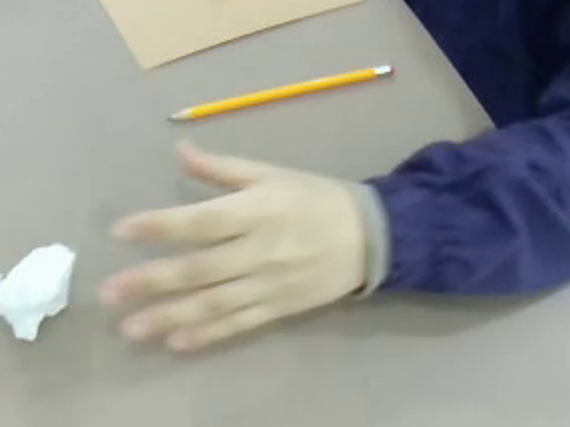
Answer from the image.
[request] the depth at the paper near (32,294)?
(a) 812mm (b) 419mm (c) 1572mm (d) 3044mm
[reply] b
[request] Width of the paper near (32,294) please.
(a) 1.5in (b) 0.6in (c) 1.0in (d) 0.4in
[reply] a
